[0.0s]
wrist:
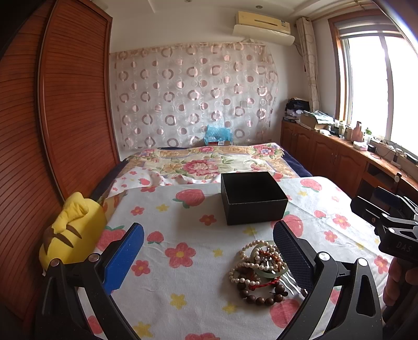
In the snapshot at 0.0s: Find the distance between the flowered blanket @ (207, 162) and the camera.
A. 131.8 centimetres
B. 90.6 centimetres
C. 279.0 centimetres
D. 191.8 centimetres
A. 131.8 centimetres
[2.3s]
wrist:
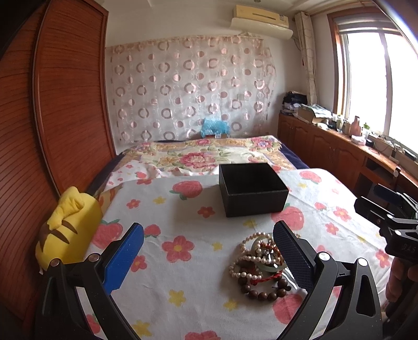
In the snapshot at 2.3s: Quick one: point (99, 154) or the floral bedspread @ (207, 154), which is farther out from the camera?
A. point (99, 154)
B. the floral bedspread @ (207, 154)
B. the floral bedspread @ (207, 154)
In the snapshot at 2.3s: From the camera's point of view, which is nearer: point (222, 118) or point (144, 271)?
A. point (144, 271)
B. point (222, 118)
A. point (144, 271)
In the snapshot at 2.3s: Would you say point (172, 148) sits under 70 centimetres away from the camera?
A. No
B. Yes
A. No
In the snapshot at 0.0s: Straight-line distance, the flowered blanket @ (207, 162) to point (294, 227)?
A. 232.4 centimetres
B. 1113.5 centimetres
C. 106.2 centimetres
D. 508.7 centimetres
C. 106.2 centimetres
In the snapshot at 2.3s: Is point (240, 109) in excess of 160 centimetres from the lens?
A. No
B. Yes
B. Yes
